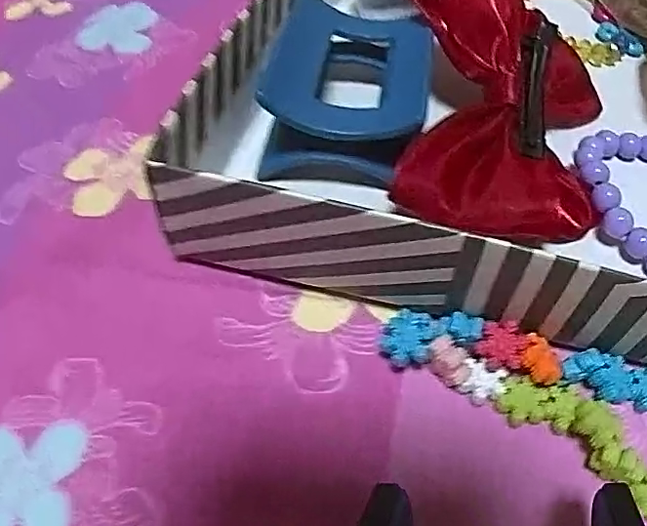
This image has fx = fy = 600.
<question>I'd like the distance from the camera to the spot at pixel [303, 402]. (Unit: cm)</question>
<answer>14.4 centimeters.</answer>
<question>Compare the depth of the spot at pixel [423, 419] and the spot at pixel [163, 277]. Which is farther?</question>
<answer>The spot at pixel [163, 277].</answer>
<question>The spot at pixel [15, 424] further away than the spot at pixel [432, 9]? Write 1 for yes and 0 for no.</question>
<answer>0</answer>
